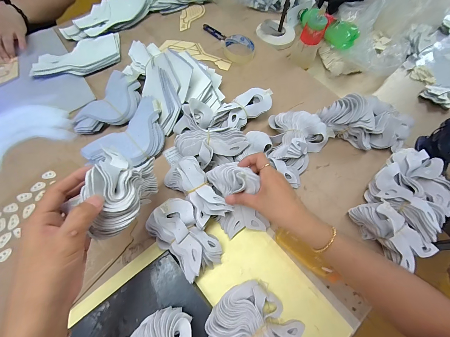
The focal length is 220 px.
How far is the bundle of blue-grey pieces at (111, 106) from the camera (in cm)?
48.1
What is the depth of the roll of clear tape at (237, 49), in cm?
58.8
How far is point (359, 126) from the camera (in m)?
0.417
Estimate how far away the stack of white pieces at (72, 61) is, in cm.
55.1
